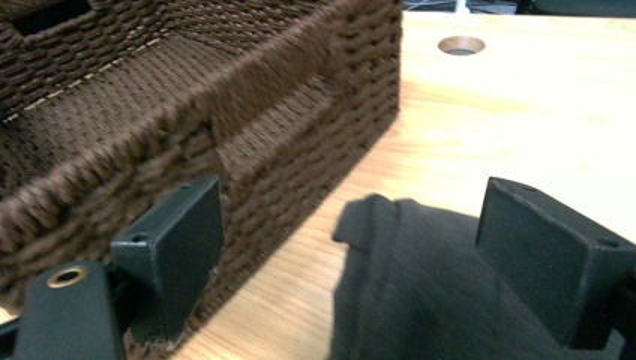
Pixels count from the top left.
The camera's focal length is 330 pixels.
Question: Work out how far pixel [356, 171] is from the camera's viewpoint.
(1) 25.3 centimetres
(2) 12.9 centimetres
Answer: 1

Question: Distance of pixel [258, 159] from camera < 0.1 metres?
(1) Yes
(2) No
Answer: 2

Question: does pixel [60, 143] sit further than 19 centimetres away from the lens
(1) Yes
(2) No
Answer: 1

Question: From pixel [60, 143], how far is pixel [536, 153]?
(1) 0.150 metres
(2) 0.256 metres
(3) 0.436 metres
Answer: 3

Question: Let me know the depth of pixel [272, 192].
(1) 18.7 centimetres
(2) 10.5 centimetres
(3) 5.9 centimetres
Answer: 1

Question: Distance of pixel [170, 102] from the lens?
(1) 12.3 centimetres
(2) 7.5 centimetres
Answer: 1

